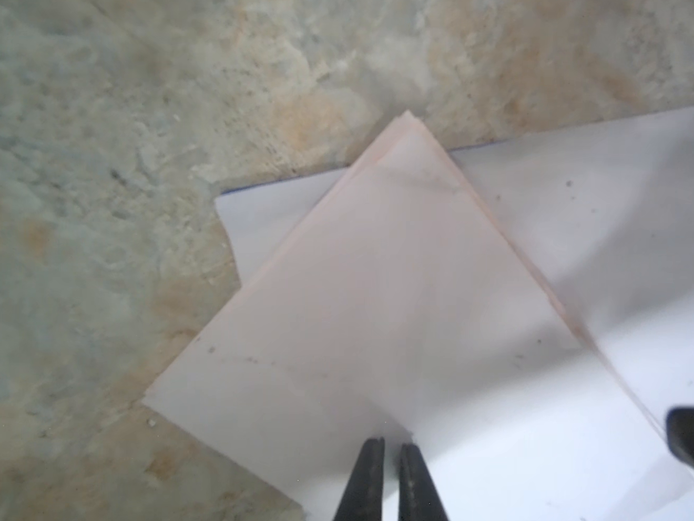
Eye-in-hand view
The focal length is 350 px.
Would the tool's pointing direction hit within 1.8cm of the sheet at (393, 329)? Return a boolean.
false
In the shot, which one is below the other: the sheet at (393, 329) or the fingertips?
the fingertips
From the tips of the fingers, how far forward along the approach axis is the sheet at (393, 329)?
0.9cm
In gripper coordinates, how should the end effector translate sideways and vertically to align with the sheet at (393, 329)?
0.2cm to the right, 3.3cm up
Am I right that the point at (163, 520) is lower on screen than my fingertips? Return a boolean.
true
